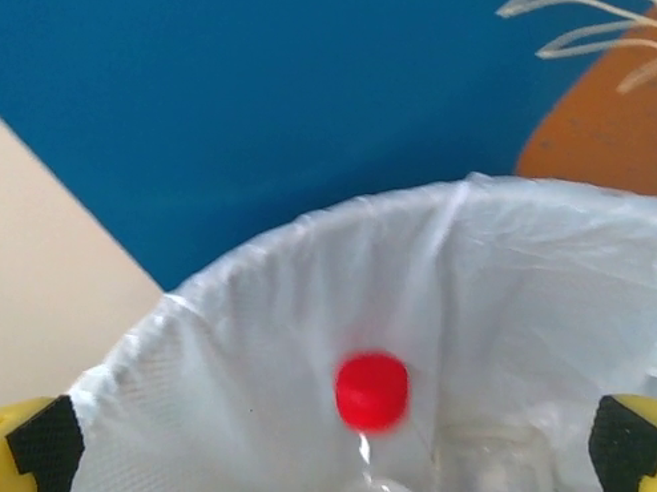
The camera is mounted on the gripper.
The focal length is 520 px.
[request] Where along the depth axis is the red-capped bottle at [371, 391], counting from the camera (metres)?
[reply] 0.215 metres
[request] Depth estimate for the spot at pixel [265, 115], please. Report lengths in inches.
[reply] 6.1 inches
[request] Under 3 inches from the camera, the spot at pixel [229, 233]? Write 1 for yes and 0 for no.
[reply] 0
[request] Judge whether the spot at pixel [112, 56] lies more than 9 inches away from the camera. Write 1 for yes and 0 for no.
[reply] 0
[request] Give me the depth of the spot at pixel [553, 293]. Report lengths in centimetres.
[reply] 18.4 centimetres
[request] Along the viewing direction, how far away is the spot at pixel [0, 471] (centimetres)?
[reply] 7.5 centimetres
